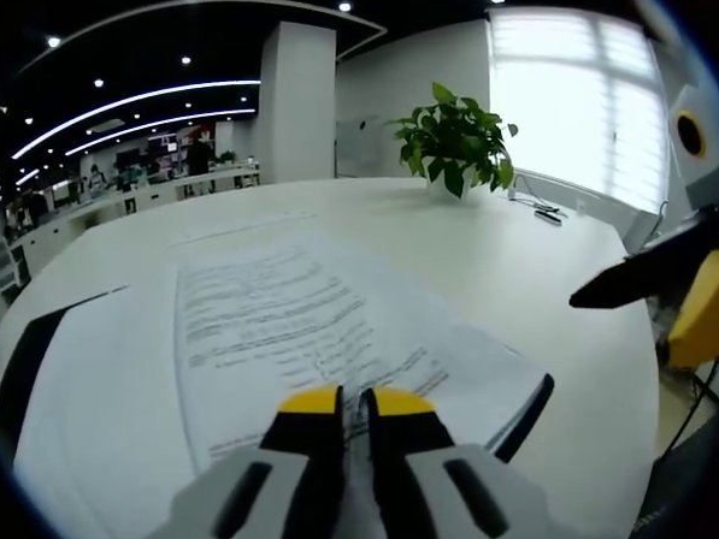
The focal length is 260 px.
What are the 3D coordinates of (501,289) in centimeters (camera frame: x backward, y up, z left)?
(-23.5, -2.0, -14.9)

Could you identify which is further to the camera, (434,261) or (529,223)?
(529,223)

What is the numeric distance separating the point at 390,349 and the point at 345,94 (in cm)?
408.2

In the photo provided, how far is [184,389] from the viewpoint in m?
0.104

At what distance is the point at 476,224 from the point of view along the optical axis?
0.471 meters

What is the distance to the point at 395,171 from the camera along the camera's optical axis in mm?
2813

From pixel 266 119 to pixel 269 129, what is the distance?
157mm

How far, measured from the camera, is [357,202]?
0.593 metres

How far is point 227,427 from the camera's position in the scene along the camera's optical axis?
90 mm

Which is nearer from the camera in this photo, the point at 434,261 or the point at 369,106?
the point at 434,261

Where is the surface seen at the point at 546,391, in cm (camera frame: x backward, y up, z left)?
(-11.6, -7.8, -12.1)

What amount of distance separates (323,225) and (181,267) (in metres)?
0.232

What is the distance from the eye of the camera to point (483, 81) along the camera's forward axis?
5.562 ft

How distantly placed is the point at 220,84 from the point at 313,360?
5384mm

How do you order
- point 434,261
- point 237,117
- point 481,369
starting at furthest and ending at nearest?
point 237,117
point 434,261
point 481,369

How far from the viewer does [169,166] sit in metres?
3.190

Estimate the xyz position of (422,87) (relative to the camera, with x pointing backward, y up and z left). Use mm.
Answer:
(-2244, 2046, -711)

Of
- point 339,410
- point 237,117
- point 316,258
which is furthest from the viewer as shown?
point 237,117

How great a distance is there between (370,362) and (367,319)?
41mm

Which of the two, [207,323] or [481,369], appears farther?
[207,323]

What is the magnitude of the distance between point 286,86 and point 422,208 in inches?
99.69

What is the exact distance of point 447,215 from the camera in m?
0.518

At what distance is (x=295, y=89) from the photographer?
7.109 feet
